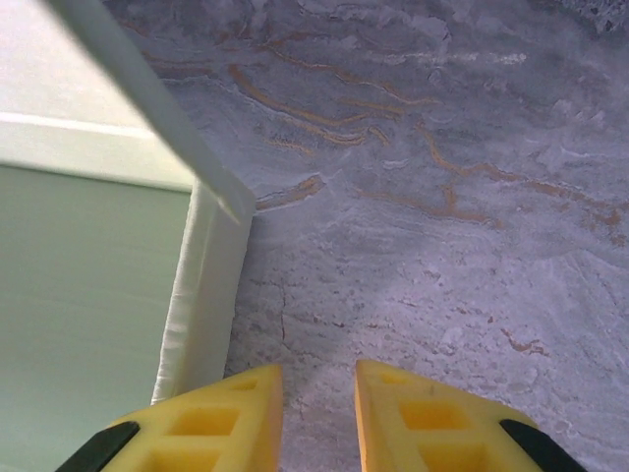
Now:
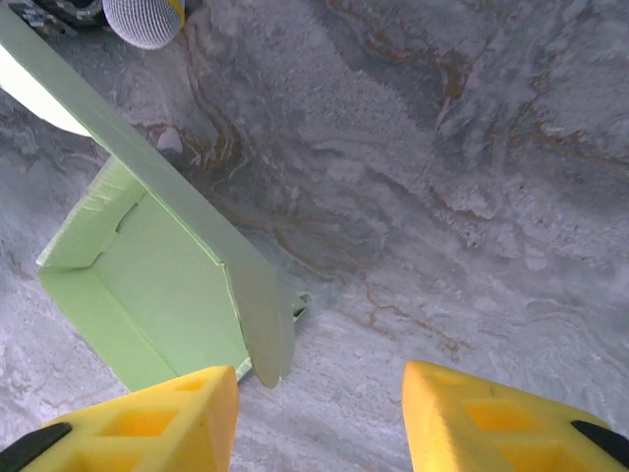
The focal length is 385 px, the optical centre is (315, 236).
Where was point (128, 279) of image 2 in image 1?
out of view
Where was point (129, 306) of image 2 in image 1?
out of view
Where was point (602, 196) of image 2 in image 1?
out of view
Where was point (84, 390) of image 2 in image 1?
out of view
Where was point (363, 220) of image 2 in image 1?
[398, 21]
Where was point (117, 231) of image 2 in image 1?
out of view
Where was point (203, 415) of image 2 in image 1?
on the gripper
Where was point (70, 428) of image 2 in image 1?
on the gripper
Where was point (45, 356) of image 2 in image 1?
out of view
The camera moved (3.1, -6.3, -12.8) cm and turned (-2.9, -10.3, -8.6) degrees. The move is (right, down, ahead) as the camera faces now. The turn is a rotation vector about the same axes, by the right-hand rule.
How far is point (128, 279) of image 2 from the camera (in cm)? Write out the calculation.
Match in image 1: out of view, so can't triangulate
Estimated depth ≈ 28.3 cm
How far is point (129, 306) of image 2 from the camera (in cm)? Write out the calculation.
Match in image 1: out of view, so can't triangulate
Estimated depth ≈ 28.2 cm
